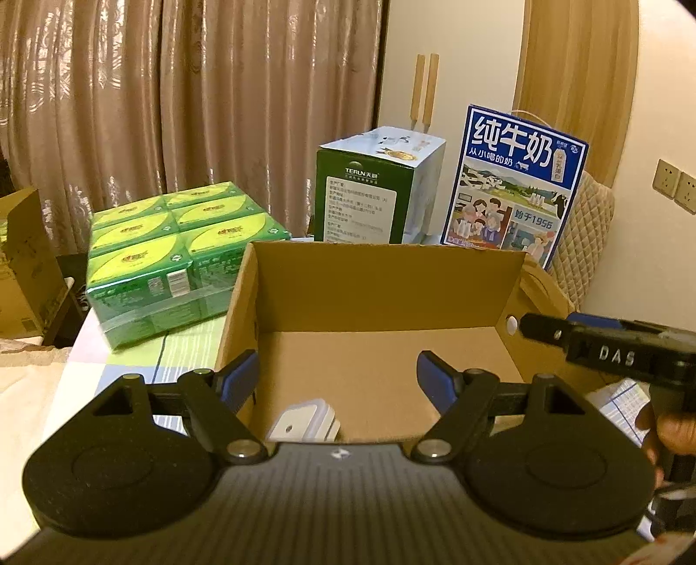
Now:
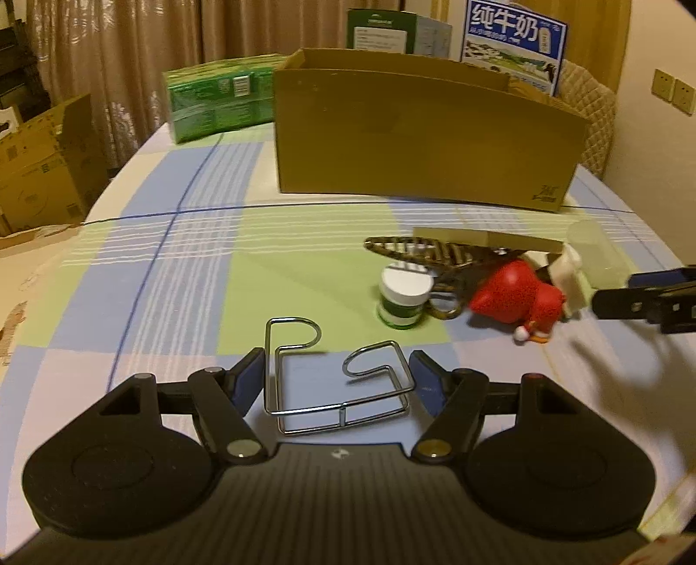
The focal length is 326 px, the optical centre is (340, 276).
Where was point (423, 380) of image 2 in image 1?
on the gripper
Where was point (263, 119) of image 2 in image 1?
[212, 314]
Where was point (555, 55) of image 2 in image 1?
[568, 184]
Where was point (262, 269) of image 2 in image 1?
out of view
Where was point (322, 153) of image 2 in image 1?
hidden
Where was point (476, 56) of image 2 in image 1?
[473, 185]
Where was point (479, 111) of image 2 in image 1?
hidden
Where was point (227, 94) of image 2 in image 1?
[161, 296]
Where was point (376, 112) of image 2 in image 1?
hidden
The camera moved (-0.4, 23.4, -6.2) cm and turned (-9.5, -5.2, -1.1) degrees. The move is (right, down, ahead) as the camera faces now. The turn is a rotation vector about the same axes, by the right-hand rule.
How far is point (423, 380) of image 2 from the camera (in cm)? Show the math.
Match in image 1: it moves with the camera, so can't triangulate
Depth ≈ 12.2 cm
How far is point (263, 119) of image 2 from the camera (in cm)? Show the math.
Match in image 1: (212, 314)
Lens distortion: too large to triangulate
Depth ≈ 47.2 cm
